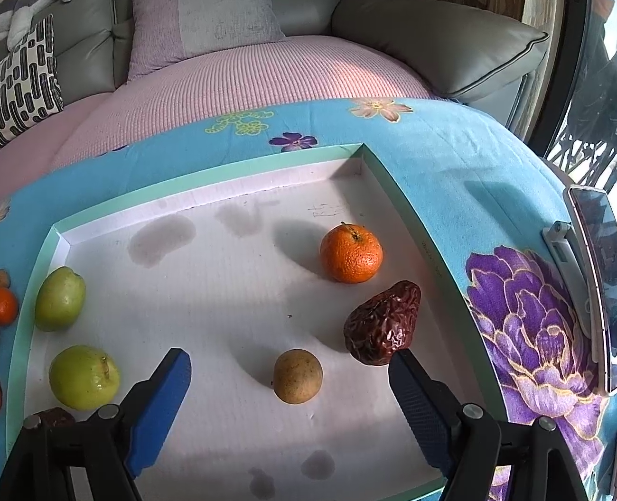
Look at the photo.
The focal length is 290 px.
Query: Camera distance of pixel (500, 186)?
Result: 0.238 m
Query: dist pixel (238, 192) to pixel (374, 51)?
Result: 0.508 m
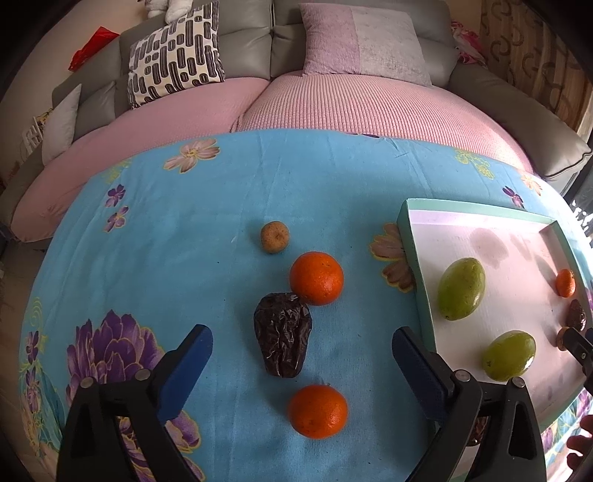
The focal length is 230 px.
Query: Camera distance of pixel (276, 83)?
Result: 0.525 m
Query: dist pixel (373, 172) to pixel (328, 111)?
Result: 0.205 m
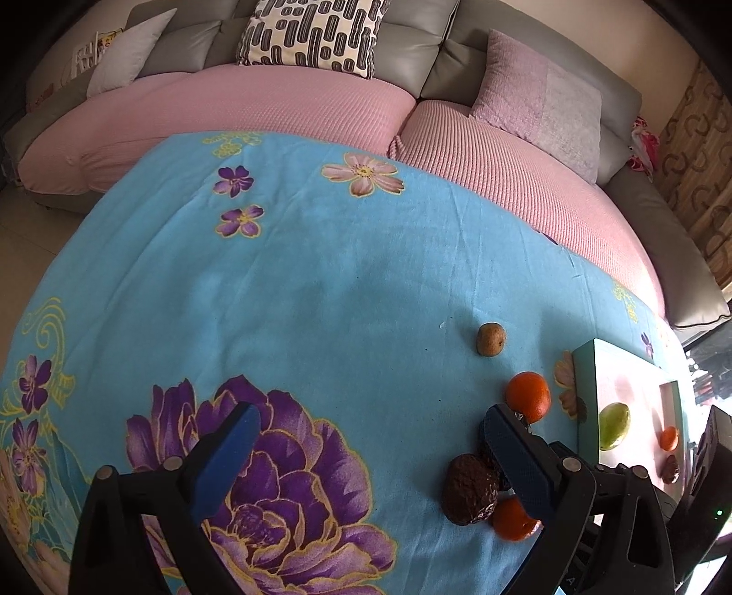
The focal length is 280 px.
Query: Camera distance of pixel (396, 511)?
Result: 0.139 m
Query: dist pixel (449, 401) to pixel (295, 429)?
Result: 0.103 m
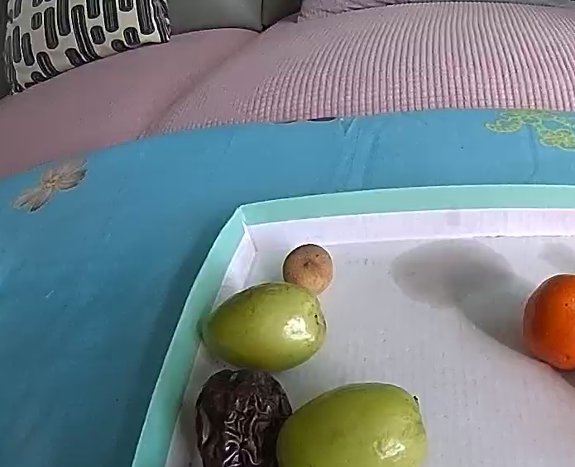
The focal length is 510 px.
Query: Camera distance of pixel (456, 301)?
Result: 0.227 m
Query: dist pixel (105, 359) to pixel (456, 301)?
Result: 0.187 m
